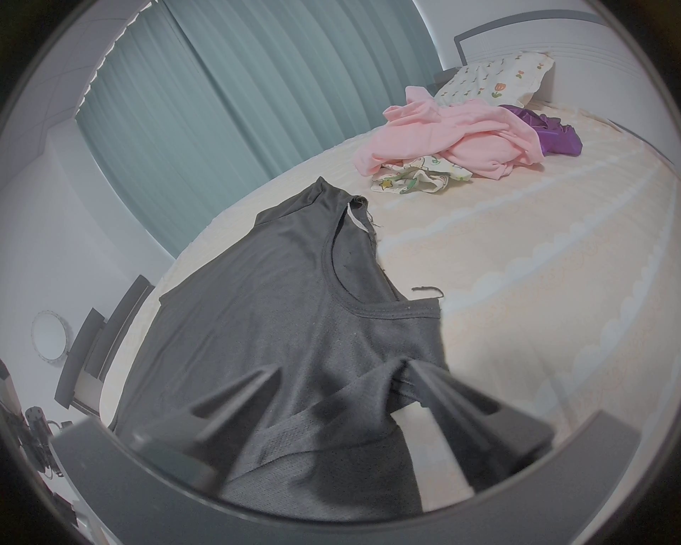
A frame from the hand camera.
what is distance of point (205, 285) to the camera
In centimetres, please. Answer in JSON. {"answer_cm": 31.0}
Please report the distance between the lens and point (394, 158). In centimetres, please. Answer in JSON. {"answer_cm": 21.6}
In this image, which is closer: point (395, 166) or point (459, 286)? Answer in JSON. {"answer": "point (459, 286)"}
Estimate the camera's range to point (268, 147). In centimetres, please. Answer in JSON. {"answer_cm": 121.2}
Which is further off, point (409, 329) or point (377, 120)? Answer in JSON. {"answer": "point (377, 120)"}
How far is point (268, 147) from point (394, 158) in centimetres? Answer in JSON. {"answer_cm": 144.3}
